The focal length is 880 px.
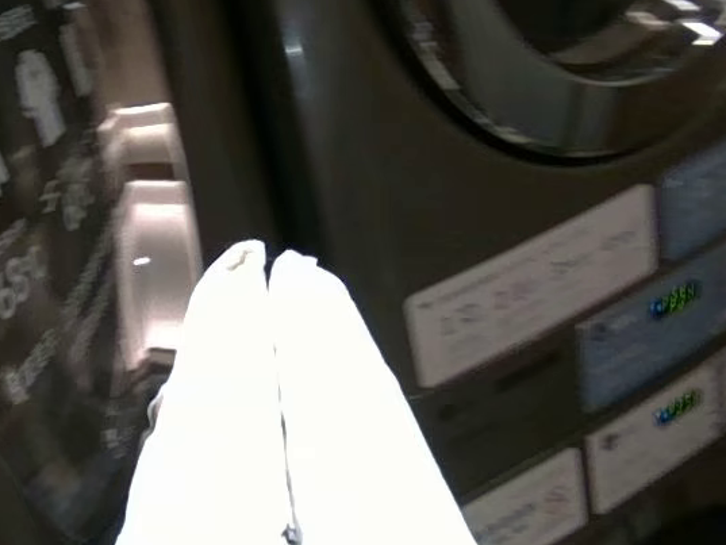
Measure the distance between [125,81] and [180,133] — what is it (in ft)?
0.199

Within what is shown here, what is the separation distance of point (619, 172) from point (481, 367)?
221mm

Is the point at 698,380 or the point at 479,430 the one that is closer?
the point at 479,430

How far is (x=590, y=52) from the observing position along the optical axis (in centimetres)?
83.0

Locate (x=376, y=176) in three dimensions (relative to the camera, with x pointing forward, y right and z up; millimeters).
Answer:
(747, 7, 78)

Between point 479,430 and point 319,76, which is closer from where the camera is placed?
point 319,76

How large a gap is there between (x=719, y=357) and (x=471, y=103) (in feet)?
1.564

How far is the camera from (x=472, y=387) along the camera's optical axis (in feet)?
2.815

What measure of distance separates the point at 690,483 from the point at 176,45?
30.87 inches

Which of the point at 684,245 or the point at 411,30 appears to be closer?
the point at 411,30

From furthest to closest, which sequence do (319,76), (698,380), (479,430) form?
(698,380), (479,430), (319,76)

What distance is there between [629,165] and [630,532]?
0.418 metres

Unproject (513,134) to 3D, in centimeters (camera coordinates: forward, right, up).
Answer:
(79.8, 12.1, 11.5)

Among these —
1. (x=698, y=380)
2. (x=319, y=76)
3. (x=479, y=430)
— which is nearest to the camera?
(x=319, y=76)

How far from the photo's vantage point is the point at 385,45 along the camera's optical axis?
716 millimetres

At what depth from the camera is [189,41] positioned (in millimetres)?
648

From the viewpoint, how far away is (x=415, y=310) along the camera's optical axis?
80.0 cm

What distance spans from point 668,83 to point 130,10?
0.522 m

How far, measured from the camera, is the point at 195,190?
0.672 meters

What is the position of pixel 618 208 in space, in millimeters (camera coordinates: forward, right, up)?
(902, 233, 58)

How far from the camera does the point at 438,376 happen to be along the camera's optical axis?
83.4cm

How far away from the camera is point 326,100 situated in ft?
2.348

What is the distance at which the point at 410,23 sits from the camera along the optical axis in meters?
0.710
